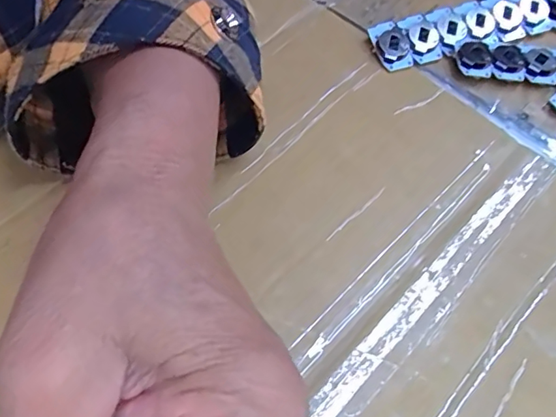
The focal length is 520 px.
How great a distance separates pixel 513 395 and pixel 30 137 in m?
0.224

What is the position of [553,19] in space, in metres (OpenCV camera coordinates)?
(0.160, -0.109, 0.315)

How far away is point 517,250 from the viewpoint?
234 millimetres

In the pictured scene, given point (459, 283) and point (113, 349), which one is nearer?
point (113, 349)

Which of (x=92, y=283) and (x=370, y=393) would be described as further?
(x=370, y=393)

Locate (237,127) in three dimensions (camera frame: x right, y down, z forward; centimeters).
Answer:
(-1.8, -3.4, 22.4)

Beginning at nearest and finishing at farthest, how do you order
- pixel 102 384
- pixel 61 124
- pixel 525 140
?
1. pixel 102 384
2. pixel 61 124
3. pixel 525 140

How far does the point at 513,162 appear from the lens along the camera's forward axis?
263 mm

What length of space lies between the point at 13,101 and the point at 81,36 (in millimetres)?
38

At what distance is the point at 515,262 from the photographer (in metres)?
0.231

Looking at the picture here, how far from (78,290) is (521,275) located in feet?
0.615

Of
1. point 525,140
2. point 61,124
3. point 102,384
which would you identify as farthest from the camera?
point 525,140

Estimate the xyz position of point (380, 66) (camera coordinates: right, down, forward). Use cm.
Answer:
(5.5, -7.6, 28.9)

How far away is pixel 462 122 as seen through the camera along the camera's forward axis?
0.271 meters

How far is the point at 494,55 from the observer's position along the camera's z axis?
0.942 feet

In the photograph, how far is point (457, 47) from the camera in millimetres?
293

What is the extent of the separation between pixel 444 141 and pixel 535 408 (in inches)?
5.04

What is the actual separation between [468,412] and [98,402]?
14.4 cm

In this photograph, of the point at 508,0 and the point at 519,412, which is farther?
the point at 508,0

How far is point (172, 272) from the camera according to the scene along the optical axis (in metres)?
0.126

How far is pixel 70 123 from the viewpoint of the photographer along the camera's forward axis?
0.242 meters

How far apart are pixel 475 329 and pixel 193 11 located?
16.9cm

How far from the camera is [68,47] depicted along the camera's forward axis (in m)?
0.188
